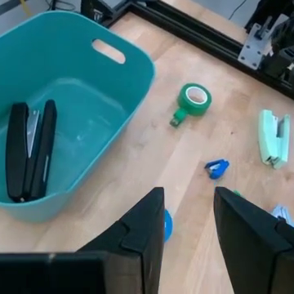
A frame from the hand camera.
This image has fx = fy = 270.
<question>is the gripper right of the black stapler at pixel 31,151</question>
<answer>Yes</answer>
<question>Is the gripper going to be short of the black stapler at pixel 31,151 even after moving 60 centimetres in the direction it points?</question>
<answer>No</answer>
